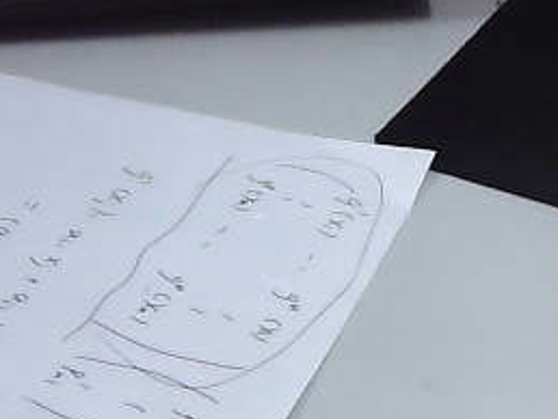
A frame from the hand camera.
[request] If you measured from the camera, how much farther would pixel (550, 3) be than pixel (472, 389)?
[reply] 15.7 cm
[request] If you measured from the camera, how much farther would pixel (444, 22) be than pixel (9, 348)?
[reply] 12.2 cm
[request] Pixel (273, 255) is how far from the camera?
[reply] 30.9 cm
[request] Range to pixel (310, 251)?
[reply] 30.8 cm
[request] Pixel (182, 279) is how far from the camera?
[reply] 30.4 cm
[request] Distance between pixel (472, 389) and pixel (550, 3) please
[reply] 21.9 cm
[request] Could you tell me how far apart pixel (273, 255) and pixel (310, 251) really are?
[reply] 1.1 cm
